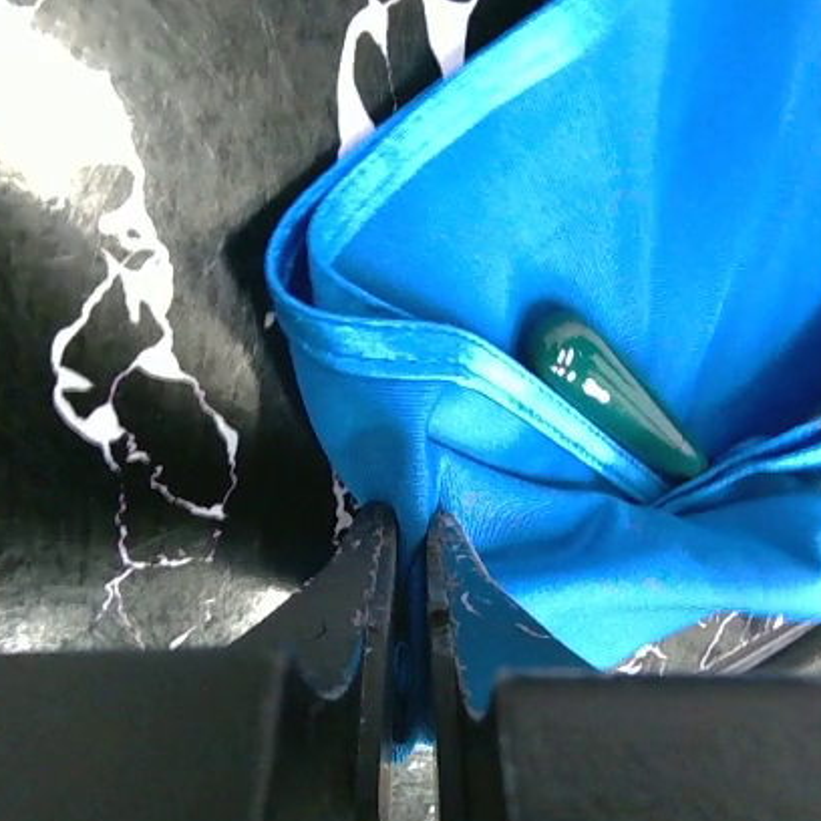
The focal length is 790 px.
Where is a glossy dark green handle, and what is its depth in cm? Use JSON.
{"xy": [566, 351], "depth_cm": 16.0}
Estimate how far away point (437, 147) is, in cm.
12.7
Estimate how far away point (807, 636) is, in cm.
39.5
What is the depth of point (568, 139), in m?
0.15
